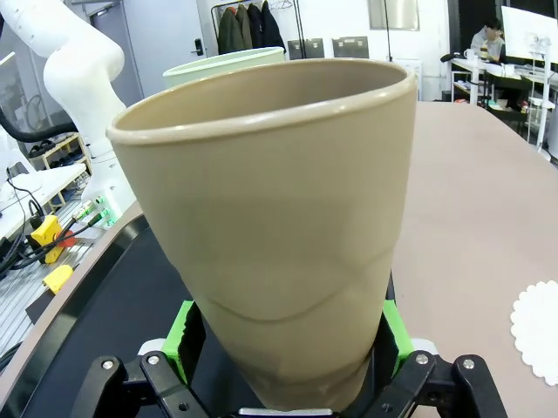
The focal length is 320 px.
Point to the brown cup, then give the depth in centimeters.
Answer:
(279, 210), 6.3 centimeters

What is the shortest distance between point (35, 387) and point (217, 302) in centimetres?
21.6

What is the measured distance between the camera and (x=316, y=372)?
106 millimetres

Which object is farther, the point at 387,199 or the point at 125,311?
the point at 125,311

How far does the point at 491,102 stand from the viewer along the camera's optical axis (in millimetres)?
2040

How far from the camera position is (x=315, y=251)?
2.75 inches

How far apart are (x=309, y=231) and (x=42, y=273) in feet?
2.30

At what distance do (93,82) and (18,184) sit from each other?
0.61 metres

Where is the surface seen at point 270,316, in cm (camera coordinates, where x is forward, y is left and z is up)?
(8.3, 0.3, -2.6)

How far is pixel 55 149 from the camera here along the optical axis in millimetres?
2155

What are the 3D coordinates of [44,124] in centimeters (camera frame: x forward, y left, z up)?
(252.4, 244.4, 99.7)

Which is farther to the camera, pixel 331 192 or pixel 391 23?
pixel 391 23

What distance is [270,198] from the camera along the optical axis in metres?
0.06

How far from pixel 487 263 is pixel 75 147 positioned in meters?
3.39

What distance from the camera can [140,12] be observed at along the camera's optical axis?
3065 millimetres

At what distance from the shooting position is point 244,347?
0.10 m

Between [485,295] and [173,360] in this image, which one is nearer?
[173,360]

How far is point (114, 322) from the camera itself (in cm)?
22.1
